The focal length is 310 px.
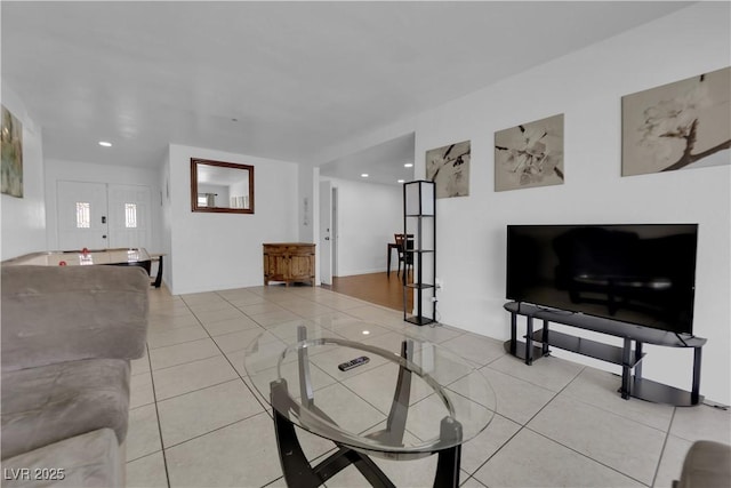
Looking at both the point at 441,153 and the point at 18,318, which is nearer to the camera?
the point at 18,318

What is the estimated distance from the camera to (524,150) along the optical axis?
8.69 ft

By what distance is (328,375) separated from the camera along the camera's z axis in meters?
1.68

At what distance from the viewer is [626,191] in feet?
6.99

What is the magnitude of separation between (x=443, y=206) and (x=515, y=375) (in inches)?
70.1

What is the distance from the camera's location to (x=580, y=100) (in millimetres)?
2330

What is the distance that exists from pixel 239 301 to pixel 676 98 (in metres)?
4.91

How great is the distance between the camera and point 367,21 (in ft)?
6.62

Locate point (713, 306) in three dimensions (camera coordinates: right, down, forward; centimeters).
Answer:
(209, 38, 185)

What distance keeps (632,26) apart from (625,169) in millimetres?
950

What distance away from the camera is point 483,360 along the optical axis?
2.46 m

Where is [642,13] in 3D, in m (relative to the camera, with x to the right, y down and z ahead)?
(1.75, -1.46, 1.94)

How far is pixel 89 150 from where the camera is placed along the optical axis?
507 cm

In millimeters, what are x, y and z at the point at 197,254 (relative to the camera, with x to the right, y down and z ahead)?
(-2783, 170, 5070)

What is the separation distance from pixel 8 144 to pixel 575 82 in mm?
4748

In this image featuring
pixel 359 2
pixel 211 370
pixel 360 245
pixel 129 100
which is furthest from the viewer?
pixel 360 245

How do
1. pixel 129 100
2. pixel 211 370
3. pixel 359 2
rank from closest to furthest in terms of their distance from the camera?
1. pixel 359 2
2. pixel 211 370
3. pixel 129 100

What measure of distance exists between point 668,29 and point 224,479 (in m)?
3.54

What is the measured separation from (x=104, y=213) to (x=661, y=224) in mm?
8168

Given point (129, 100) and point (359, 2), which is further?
point (129, 100)

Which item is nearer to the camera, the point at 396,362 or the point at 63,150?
the point at 396,362

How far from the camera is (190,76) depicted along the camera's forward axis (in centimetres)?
267

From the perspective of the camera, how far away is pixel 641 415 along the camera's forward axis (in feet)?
5.73
